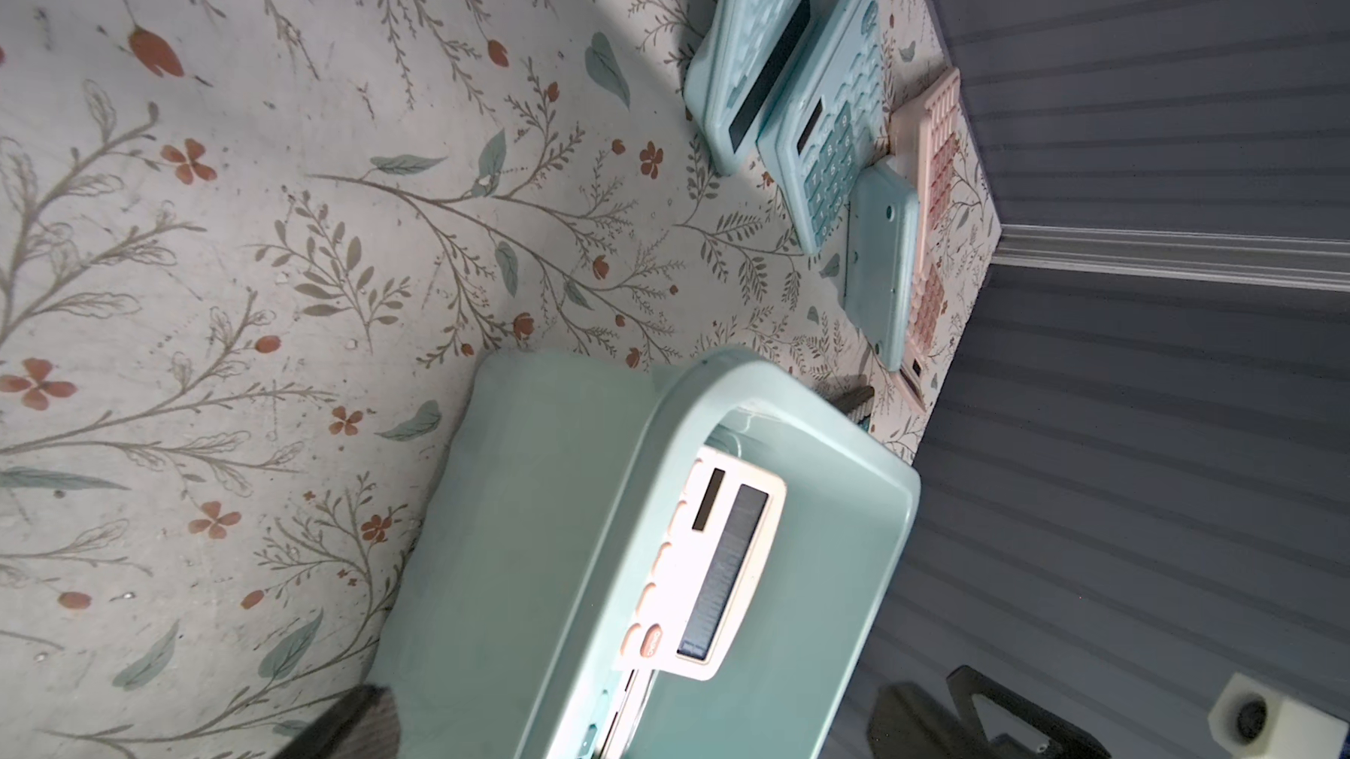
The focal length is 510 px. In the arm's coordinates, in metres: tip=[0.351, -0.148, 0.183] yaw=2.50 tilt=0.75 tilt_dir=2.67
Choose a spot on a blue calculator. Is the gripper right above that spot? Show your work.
Blue calculator: at (826, 116)
Where the gripper would land: (355, 442)
Offset right in the image ≈ 0.281 m
Offset up in the image ≈ 0.137 m
Image right, in the arm's axes = (cos(yaw), sin(yaw)) = (cos(2.50), sin(2.50)) = (-0.801, 0.598)
Image up, in the arm's axes = (-sin(yaw), cos(yaw)) = (-0.598, -0.801)
Move = offset right · image right + offset up · image up = 0.281 · (-0.801, 0.598) + 0.137 · (-0.598, -0.801) = (-0.307, 0.058) m
Target = tip + move = (0.351, -0.148) + (-0.307, 0.058) = (0.044, -0.090) m
Length of the move = √((-0.307)² + 0.058²) = 0.312 m
Lined up (within 0.02 m)? 0.312 ≥ 0.02, so no
